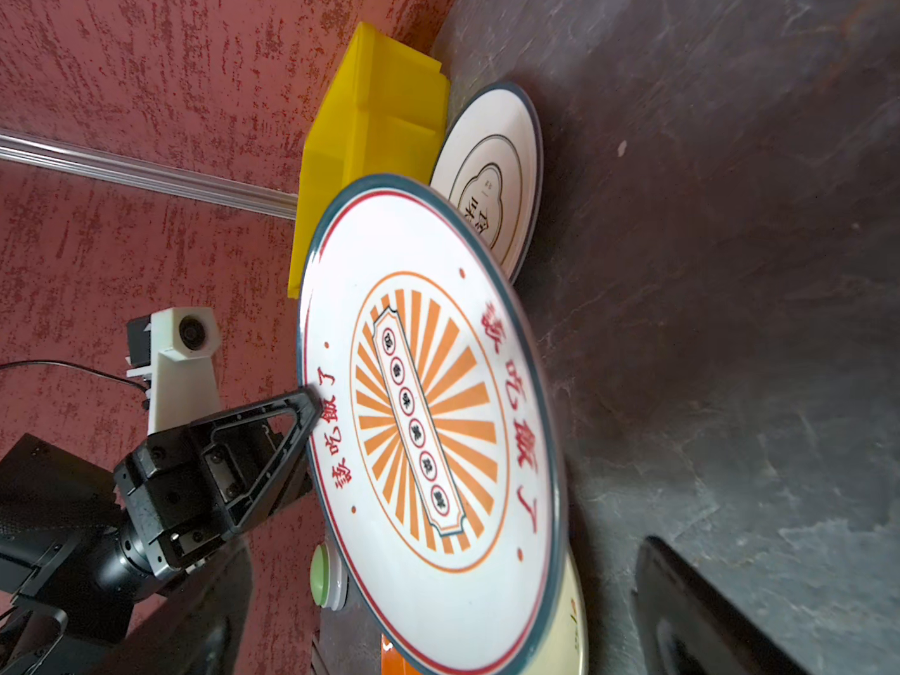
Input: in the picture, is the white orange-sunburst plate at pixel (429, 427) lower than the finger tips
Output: No.
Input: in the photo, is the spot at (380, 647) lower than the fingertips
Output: Yes.
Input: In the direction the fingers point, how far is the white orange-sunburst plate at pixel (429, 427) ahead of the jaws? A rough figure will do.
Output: About 3 inches, forward only.
